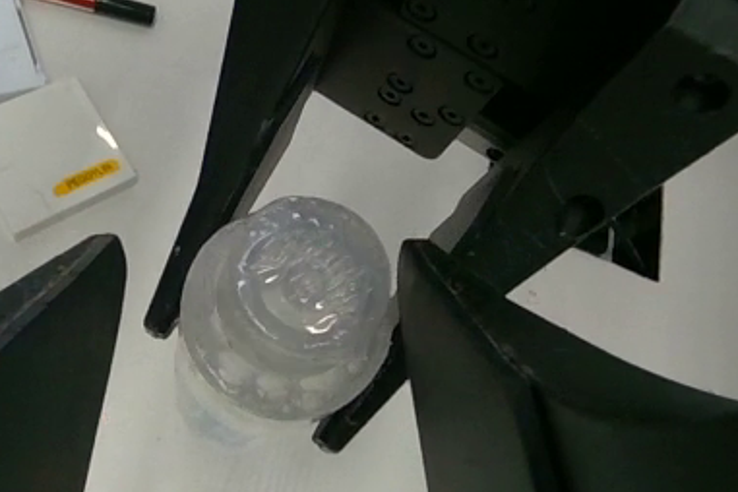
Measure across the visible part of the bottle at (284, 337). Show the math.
Physical size ≈ 3.7 cm
Endpoints: (244, 220), (313, 419)
Apparent size = √((313 − 244)² + (419 − 220)²) = 211 px
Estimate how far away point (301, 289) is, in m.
0.118
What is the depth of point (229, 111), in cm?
15.1
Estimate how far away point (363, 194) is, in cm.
48.6
